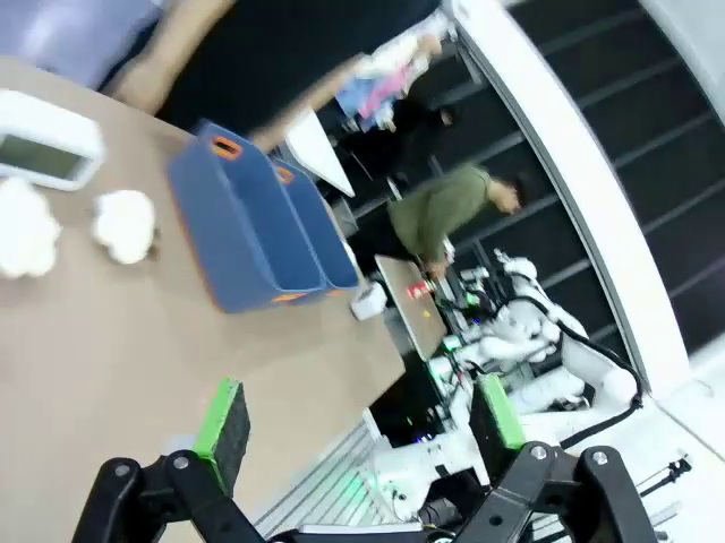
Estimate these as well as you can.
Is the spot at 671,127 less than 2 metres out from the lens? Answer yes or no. No
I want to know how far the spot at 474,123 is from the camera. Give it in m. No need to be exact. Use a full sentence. The estimated depth of the spot at 474,123 from the camera is 3.7 metres.
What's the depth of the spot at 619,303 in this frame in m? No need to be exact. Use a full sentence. From the lens, the spot at 619,303 is about 3.4 metres away.
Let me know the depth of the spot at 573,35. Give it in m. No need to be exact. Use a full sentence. The camera depth at the spot at 573,35 is 3.3 metres.
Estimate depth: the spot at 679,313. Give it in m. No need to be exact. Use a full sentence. The spot at 679,313 sits 3.1 metres from the camera.
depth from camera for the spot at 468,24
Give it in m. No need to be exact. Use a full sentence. The range from the camera to the spot at 468,24 is 3.6 metres.
